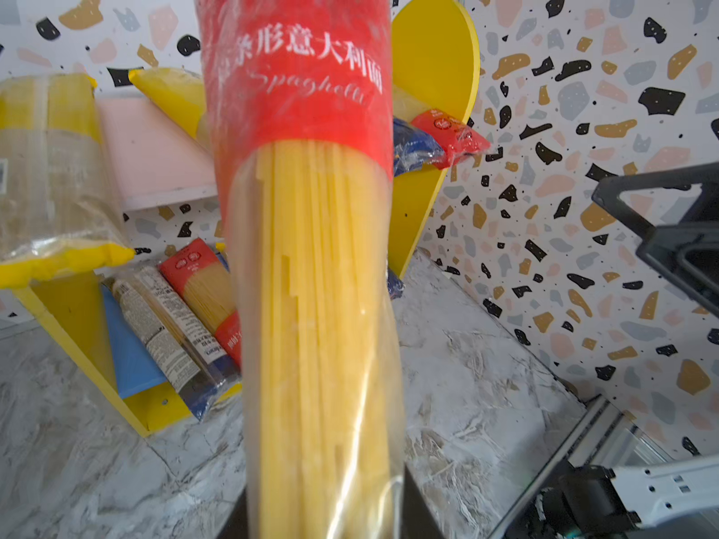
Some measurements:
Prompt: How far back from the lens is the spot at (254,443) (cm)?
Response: approximately 5.6 centimetres

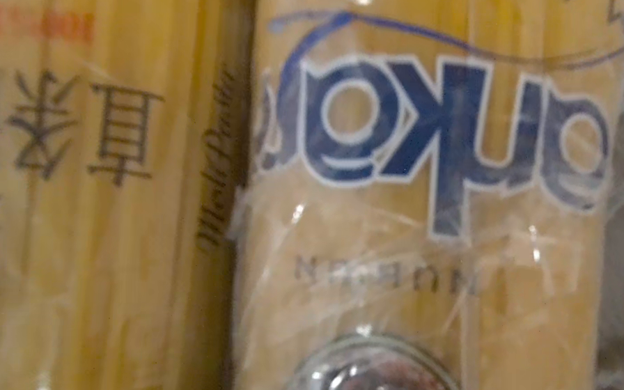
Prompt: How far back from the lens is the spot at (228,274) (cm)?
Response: approximately 8.8 centimetres

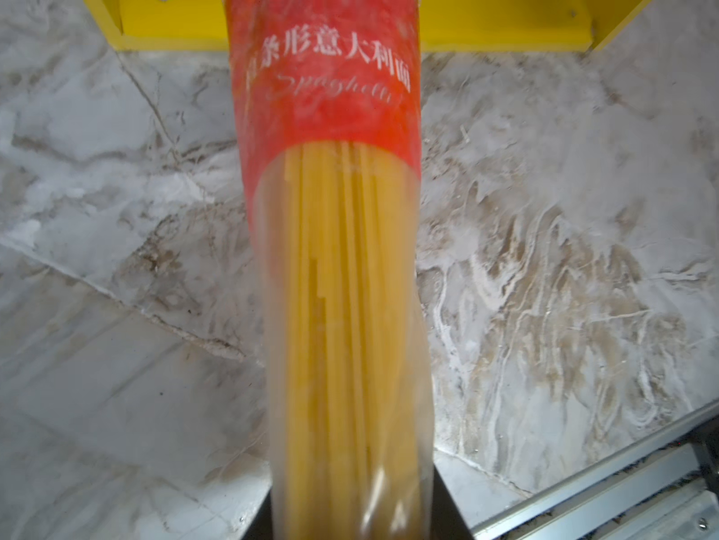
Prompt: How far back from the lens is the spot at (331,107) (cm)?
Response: approximately 8.4 centimetres

